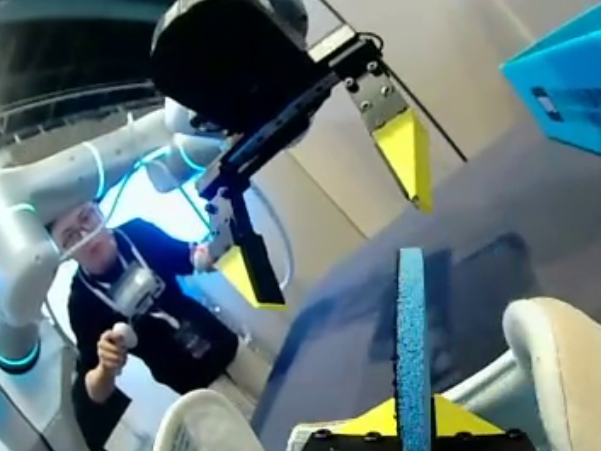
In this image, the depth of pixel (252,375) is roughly 114.1 cm.
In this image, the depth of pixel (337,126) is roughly 170.9 cm.
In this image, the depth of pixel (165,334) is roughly 120.8 cm.
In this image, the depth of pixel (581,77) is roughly 23.1 cm.
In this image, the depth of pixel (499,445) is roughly 6.4 cm.
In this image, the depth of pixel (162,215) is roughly 198.8 cm.
